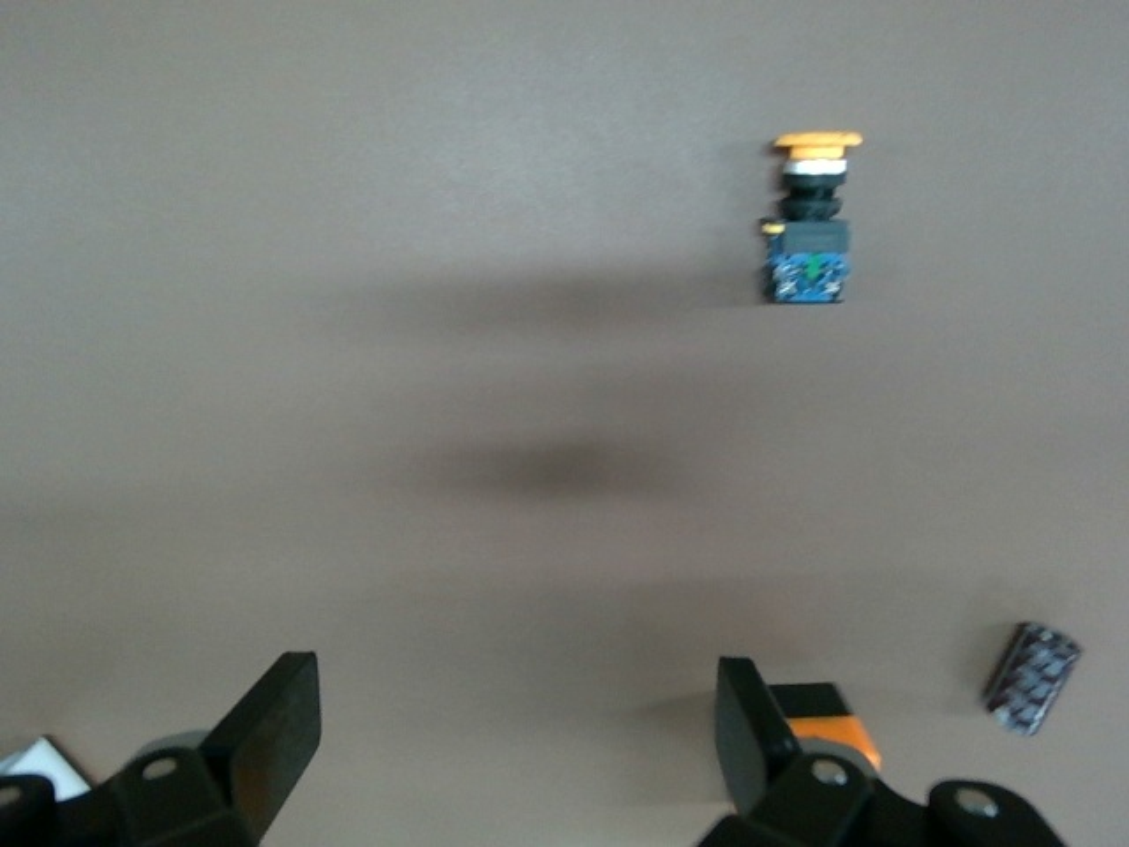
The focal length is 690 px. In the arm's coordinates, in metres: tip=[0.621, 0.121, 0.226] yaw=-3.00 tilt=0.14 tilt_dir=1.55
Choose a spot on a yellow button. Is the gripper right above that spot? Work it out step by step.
Yellow button: at (812, 216)
Where the gripper would land: (554, 427)
Offset right in the picture ≈ 0.126 m
Offset up in the picture ≈ 0.113 m
Picture right, in the arm's axes = (cos(yaw), sin(yaw)) = (cos(-3.00), sin(-3.00)) = (-0.990, -0.141)
Picture up, in the arm's axes = (-sin(yaw), cos(yaw)) = (0.141, -0.990)
Move = offset right · picture right + offset up · picture up = 0.126 · (-0.990, -0.141) + 0.113 · (0.141, -0.990) = (-0.109, -0.130) m
Goal = tip + move = (0.621, 0.121) + (-0.109, -0.130) = (0.512, -0.009) m
Length of the move = √((-0.109)² + (-0.130)²) = 0.170 m
Lined up (within 0.02 m)? 0.170 ≥ 0.02, so no
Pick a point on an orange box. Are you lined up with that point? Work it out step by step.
Orange box: at (831, 731)
Where the gripper would land: (554, 427)
Offset right in the picture ≈ 0.160 m
Offset up in the picture ≈ -0.175 m
Picture right, in the arm's axes = (cos(yaw), sin(yaw)) = (cos(-3.00), sin(-3.00)) = (-0.990, -0.141)
Picture up, in the arm's axes = (-sin(yaw), cos(yaw)) = (0.141, -0.990)
Move = offset right · picture right + offset up · picture up = 0.160 · (-0.990, -0.141) + (-0.175) · (0.141, -0.990) = (-0.183, 0.151) m
Goal = tip + move = (0.621, 0.121) + (-0.183, 0.151) = (0.438, 0.272) m
Length of the move = √((-0.183)² + 0.151²) = 0.237 m
Lined up (within 0.02 m)? 0.237 ≥ 0.02, so no
